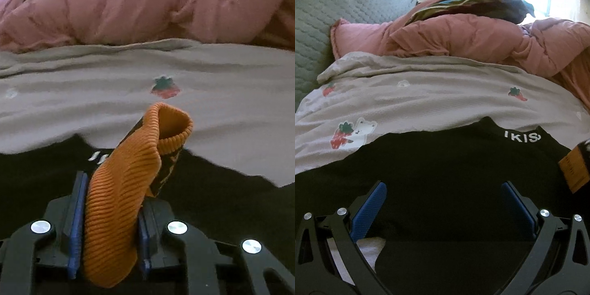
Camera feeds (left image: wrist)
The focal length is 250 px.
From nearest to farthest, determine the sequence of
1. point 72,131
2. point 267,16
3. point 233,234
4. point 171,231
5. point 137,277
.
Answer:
point 171,231, point 137,277, point 233,234, point 72,131, point 267,16

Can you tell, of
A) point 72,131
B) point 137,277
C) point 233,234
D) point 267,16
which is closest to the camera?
point 137,277

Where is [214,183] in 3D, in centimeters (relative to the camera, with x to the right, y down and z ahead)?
(7.8, 4.2, 27.8)

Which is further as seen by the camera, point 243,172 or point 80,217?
point 243,172

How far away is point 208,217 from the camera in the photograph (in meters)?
0.247

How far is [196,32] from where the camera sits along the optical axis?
0.453 m

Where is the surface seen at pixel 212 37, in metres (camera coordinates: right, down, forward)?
(0.136, -0.211, 0.445)

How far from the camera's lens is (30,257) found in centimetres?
6.3

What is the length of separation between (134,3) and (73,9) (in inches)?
5.19

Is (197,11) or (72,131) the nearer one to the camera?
(72,131)

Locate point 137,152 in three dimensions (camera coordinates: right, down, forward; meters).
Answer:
(-0.004, 0.002, 0.100)

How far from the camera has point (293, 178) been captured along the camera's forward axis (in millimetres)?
278

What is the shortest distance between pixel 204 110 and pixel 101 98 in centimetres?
16.9

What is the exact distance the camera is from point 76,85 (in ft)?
1.448

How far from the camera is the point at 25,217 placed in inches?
9.66

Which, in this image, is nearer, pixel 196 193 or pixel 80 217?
pixel 80 217

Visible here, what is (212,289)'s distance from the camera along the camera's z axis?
0.187ft

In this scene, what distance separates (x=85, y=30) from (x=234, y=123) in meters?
0.360

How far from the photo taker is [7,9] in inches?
22.92

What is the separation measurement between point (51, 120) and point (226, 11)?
1.230 feet

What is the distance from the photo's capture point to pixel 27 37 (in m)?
0.479

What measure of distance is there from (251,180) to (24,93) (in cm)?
43.9

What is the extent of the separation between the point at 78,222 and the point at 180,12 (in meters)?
0.475
